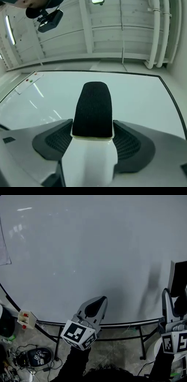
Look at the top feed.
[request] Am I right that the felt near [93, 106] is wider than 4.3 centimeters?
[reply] Yes.
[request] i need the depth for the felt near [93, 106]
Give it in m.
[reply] Around 0.106 meters.
